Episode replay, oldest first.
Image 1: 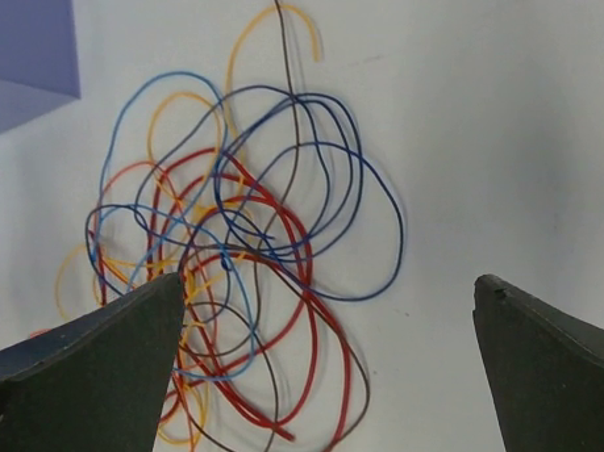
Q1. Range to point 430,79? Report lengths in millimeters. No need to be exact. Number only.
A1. 262

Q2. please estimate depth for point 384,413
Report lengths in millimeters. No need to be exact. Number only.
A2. 274

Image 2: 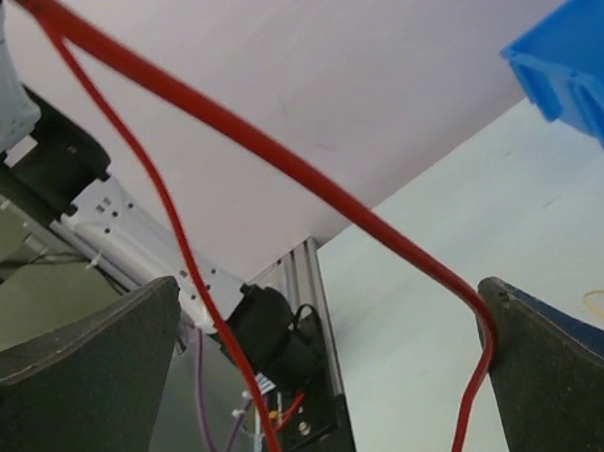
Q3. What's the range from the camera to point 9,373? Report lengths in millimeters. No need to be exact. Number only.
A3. 80

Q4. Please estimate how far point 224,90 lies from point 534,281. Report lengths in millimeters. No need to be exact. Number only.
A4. 512

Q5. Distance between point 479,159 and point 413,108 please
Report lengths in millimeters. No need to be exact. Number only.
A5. 143

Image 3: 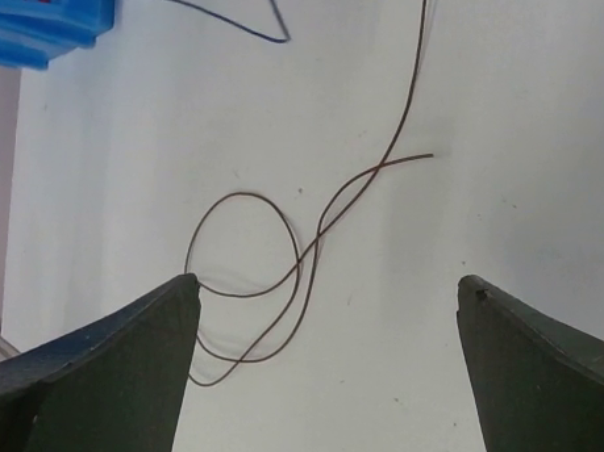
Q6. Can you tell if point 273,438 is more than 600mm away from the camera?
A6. No

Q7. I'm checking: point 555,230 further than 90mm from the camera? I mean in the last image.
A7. Yes

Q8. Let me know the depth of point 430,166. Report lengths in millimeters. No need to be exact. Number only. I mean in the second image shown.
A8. 848

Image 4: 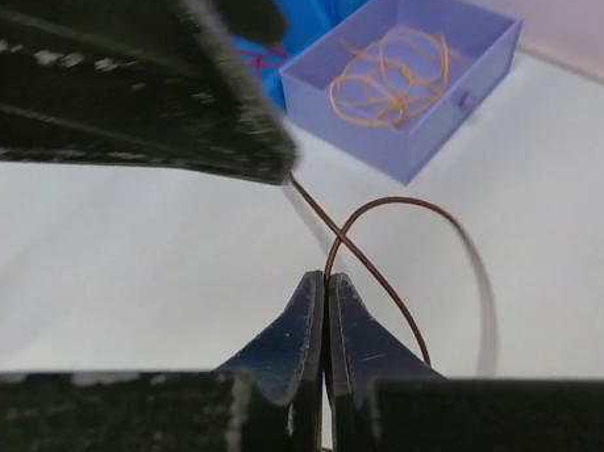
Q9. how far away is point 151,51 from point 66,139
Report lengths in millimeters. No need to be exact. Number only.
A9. 30

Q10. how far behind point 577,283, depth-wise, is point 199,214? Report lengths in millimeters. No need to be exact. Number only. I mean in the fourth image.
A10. 97

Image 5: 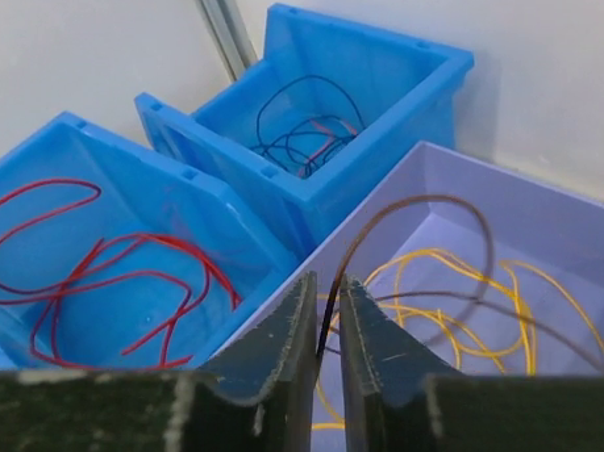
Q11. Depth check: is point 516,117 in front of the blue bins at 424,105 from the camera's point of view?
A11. No

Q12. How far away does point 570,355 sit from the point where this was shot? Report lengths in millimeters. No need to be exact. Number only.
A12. 282

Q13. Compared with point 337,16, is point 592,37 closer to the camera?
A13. Yes

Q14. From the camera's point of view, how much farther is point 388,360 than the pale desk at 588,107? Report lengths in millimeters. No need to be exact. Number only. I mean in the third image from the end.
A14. 69

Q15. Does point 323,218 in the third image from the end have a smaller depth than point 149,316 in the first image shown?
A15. No

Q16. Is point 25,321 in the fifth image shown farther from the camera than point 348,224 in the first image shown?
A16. Yes

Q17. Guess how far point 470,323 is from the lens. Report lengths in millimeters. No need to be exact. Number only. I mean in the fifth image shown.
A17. 313

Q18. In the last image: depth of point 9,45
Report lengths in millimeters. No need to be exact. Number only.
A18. 455

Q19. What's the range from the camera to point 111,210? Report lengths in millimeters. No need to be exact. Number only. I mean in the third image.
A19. 532

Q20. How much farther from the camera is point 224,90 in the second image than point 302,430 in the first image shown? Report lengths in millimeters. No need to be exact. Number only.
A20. 471

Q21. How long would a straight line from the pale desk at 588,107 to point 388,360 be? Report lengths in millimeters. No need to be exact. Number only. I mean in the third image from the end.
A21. 166

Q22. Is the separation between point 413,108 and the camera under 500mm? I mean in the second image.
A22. No

